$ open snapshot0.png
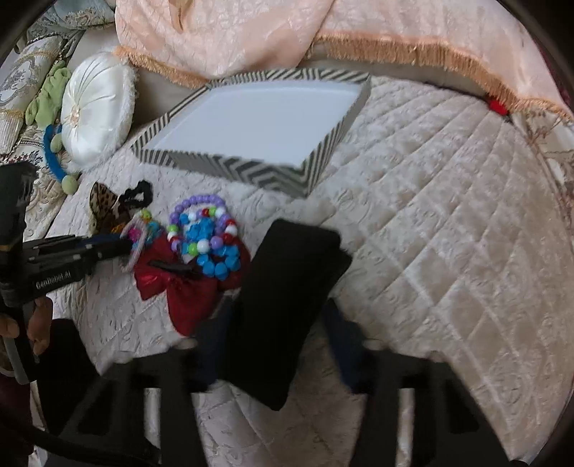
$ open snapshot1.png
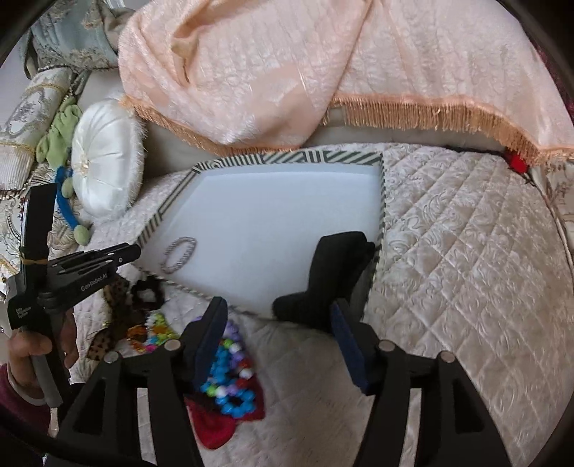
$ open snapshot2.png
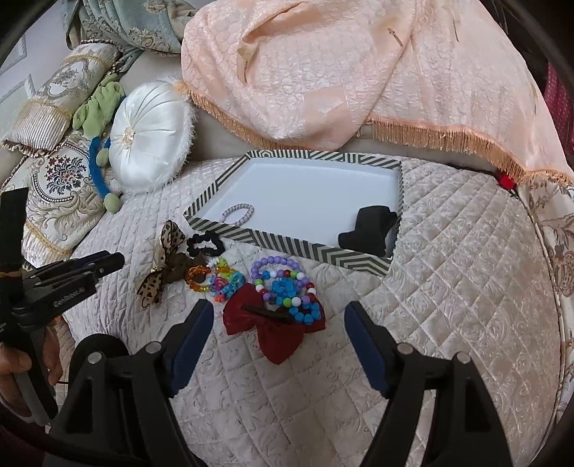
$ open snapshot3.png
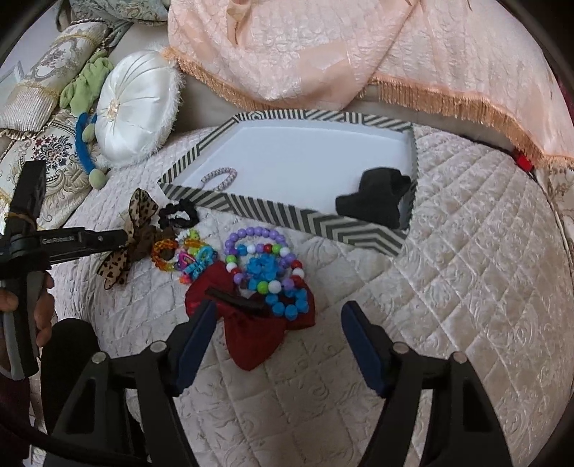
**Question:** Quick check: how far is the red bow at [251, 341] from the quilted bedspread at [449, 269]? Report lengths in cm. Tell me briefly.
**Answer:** Best guess: 18.0 cm.

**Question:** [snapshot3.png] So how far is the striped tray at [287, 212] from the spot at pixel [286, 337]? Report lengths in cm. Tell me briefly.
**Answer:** Roughly 10.9 cm in a straight line.

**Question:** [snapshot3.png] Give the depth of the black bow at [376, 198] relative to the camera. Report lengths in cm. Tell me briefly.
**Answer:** Depth: 16.3 cm.

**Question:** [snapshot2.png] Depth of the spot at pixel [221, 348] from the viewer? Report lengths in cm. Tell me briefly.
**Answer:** It's roughly 21.8 cm from the lens.

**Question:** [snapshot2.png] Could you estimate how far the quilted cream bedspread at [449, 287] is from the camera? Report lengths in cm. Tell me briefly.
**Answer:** Around 20.1 cm.

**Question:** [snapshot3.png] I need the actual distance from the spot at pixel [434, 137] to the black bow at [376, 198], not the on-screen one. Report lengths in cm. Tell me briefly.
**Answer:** They're about 27.2 cm apart.

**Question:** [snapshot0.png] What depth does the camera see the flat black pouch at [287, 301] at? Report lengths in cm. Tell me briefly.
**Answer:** It's roughly 11.2 cm from the lens.

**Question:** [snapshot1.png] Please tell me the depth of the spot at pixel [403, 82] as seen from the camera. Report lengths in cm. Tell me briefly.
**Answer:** Somewhere near 21.5 cm.

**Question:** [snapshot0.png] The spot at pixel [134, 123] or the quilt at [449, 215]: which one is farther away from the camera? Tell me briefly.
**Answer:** The spot at pixel [134, 123].

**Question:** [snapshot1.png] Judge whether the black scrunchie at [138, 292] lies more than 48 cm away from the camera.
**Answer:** no

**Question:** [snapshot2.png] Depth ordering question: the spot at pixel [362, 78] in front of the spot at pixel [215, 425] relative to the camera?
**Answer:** no

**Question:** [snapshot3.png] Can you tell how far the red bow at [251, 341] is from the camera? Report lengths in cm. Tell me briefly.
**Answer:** 14.5 cm from the camera.

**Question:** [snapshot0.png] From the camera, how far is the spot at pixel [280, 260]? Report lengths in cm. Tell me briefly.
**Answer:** The depth is 12.4 cm.

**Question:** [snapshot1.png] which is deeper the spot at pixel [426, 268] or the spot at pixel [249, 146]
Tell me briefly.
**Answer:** The spot at pixel [249, 146] is further.

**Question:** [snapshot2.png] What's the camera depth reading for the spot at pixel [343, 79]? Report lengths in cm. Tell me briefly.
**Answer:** 33.6 cm from the camera.

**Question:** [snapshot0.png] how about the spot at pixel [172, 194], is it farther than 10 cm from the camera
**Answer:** yes

